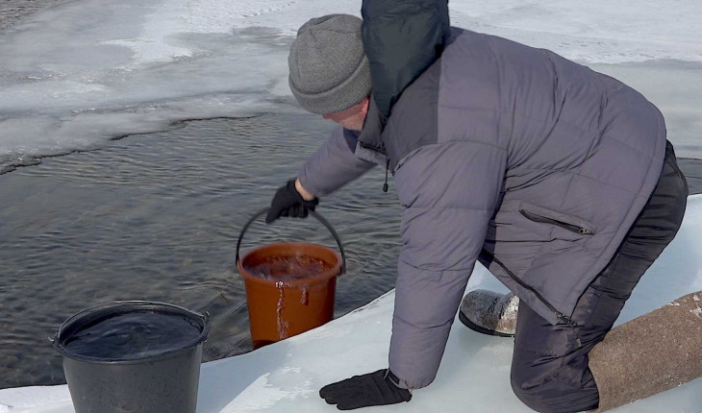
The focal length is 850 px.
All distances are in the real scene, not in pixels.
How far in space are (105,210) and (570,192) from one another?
316cm

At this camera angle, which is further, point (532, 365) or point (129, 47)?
point (129, 47)

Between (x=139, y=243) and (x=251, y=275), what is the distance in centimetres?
153

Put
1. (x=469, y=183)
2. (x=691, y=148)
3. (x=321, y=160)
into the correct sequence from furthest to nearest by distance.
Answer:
(x=691, y=148) → (x=321, y=160) → (x=469, y=183)

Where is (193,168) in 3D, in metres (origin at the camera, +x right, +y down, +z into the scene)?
(-1.04, -0.25, 5.65)

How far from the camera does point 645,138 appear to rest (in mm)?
2447

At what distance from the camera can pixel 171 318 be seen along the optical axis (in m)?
2.52

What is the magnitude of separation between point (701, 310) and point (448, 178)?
1239 mm

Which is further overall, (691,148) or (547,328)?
(691,148)

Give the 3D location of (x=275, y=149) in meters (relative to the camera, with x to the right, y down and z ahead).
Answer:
(-0.54, -0.41, 6.16)

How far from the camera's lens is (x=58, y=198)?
502cm

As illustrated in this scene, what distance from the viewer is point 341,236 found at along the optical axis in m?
4.63

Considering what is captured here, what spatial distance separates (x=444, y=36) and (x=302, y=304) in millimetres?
1286

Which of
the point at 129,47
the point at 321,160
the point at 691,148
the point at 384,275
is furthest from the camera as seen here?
the point at 129,47

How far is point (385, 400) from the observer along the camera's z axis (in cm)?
258

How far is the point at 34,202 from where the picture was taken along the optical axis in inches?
195

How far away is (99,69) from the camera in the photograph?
8.21 metres

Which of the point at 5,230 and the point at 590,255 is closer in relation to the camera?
the point at 590,255

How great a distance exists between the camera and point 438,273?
2244 millimetres

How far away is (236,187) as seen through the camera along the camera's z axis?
5.31 meters

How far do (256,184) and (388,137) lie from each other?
3.24m

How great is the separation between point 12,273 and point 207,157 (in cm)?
207

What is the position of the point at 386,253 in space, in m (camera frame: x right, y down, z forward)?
(0.18, 0.24, 4.47)
